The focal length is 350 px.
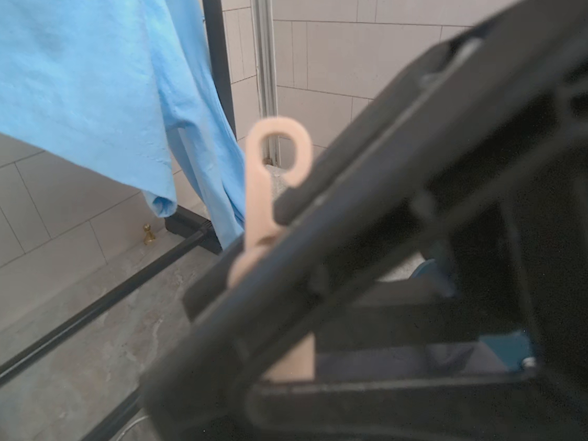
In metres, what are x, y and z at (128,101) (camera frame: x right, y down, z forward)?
(-0.080, -0.054, 0.168)

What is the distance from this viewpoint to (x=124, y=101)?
16.8cm

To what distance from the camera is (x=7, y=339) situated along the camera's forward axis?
0.482 m

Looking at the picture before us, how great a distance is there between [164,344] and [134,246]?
0.235 metres

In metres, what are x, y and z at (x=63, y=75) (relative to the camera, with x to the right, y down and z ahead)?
(-0.109, -0.065, 0.164)

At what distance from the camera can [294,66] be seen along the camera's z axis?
30.52 inches

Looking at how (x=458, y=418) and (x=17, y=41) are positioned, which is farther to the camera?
(x=17, y=41)

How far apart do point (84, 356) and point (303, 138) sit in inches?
19.46

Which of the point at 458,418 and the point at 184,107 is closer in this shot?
the point at 458,418

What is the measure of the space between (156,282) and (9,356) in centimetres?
19.0

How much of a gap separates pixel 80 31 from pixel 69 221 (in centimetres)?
46.5

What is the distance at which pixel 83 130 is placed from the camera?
168 millimetres

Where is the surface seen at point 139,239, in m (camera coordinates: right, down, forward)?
(-0.285, 0.031, 0.651)

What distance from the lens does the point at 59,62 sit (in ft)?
0.532

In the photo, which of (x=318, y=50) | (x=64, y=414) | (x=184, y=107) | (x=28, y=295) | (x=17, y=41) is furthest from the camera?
(x=318, y=50)

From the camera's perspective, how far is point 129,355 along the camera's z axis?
449 mm

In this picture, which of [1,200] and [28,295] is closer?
[1,200]

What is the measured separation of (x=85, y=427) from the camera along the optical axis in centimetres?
38.2

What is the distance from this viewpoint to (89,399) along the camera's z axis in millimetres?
407

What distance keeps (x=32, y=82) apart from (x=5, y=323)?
49.0 centimetres

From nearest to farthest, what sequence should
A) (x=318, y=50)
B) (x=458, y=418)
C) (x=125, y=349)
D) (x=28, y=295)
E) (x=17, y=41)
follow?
(x=458, y=418) → (x=17, y=41) → (x=125, y=349) → (x=28, y=295) → (x=318, y=50)

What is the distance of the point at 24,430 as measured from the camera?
383mm

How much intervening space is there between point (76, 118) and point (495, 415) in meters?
0.191
